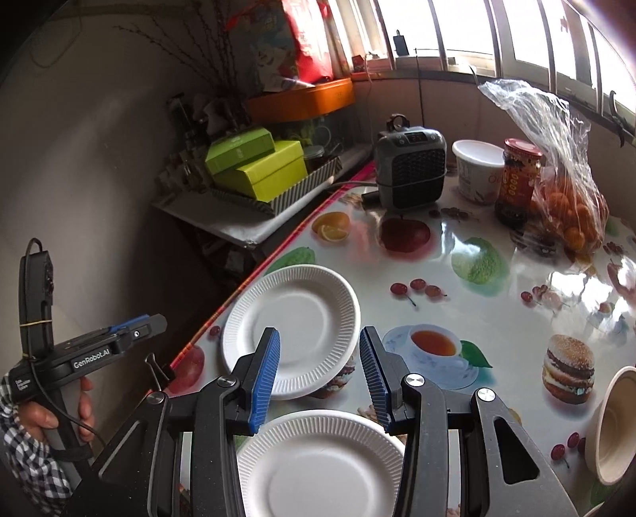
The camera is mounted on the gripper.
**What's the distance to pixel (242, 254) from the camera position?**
767 millimetres

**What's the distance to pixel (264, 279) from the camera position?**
335 millimetres

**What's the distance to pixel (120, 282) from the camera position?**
820 millimetres

